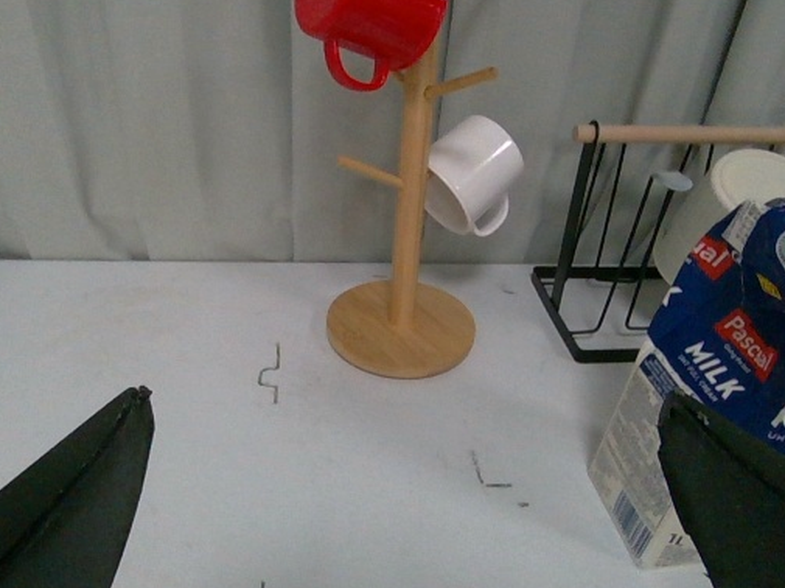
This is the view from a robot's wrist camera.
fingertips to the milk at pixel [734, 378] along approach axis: 15.6 cm
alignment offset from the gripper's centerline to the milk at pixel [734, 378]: 18.7 cm right / 13.1 cm down
